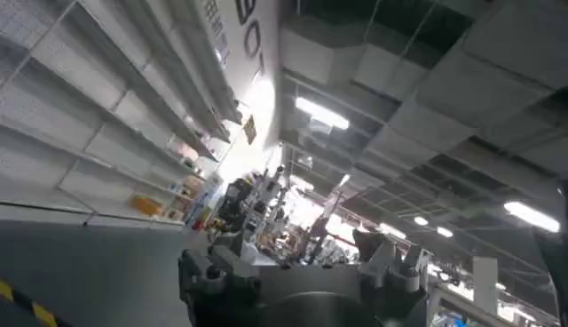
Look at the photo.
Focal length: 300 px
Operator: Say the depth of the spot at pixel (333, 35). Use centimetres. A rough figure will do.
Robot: About 471 cm.
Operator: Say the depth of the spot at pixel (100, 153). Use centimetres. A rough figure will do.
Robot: About 221 cm.
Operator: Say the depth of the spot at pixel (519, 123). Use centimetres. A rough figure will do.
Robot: About 405 cm.
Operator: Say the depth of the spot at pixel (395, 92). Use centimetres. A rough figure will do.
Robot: About 529 cm.
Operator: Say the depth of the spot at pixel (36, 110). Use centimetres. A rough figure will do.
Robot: About 159 cm.
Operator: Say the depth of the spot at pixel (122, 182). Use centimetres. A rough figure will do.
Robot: About 261 cm.
